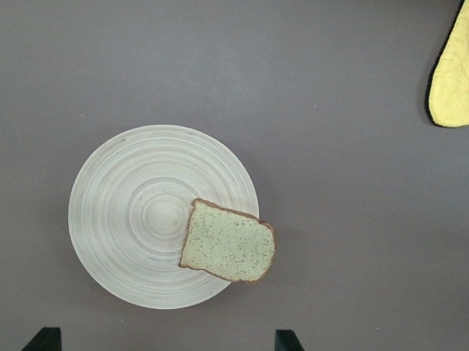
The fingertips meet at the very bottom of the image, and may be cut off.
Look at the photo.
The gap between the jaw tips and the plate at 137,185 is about 0.43 metres.
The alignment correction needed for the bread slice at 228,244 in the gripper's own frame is 0.07 metres to the right and 0.04 metres down.
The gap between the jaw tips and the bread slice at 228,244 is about 0.41 metres.
